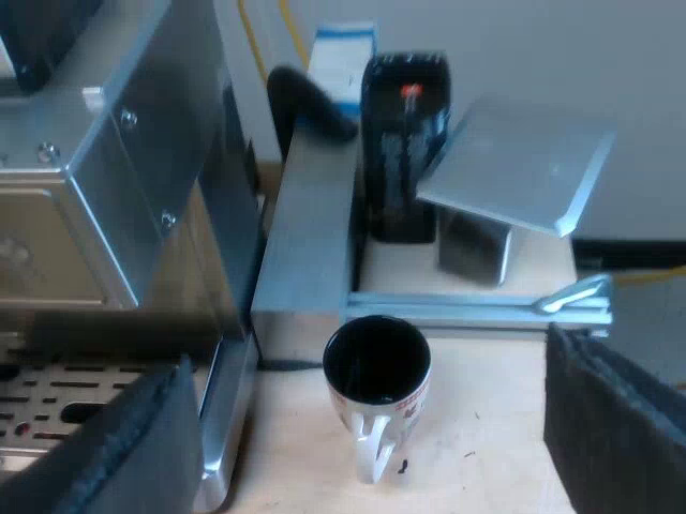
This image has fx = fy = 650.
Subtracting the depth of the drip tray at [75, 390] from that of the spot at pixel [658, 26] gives 0.684 meters.
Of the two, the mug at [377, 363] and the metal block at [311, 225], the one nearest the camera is the mug.
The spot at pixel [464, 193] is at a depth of 0.588 meters.
